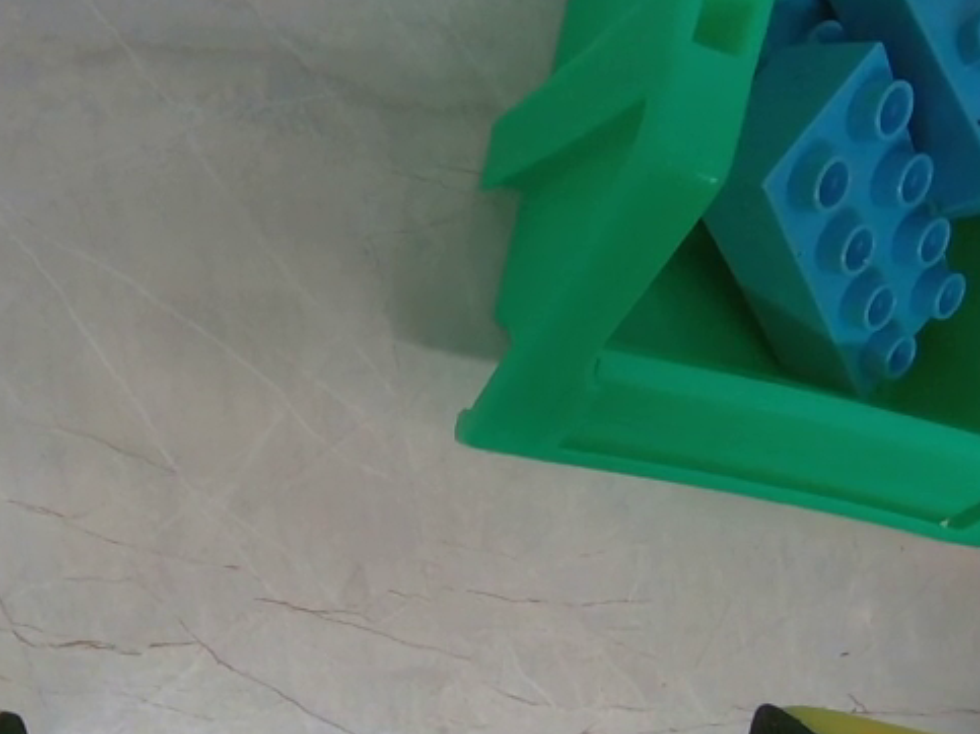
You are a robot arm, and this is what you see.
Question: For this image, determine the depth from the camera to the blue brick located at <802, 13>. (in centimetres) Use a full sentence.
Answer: Along the camera's viewing axis, the blue brick located at <802, 13> is 14.7 cm out.

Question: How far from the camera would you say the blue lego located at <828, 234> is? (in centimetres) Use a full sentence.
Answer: Seen from the camera, the blue lego located at <828, 234> lies at a depth of 13.9 cm.

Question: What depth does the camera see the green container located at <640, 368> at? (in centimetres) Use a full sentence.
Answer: From where the picture was taken, the green container located at <640, 368> is about 12.9 cm away.

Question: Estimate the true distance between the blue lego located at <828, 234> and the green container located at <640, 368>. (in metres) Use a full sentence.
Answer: The segment joining the blue lego located at <828, 234> and the green container located at <640, 368> has a length of 0.045 m.

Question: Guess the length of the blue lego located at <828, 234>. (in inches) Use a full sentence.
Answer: A ruler laid along the blue lego located at <828, 234> would read about 2.7 in.

